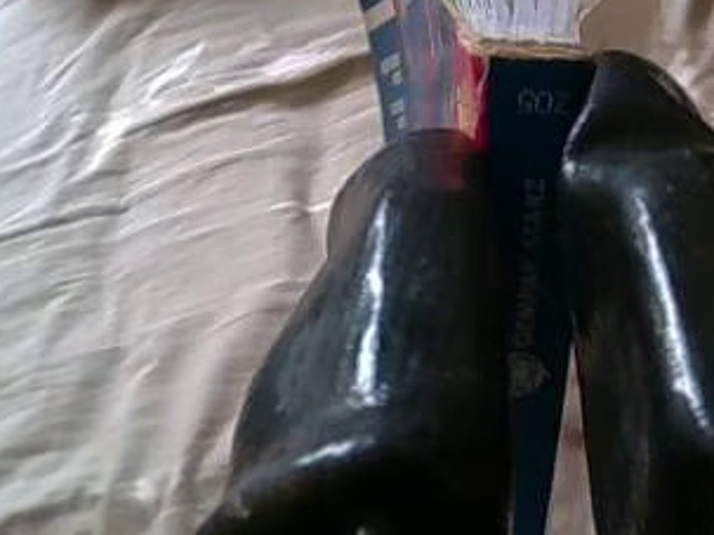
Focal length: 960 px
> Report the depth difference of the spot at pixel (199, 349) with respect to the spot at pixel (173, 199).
-0.11 meters
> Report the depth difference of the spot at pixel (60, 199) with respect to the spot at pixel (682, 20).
0.14 meters
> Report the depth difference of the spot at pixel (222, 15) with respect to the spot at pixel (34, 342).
0.20 meters
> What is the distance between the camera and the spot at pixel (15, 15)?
0.91 meters
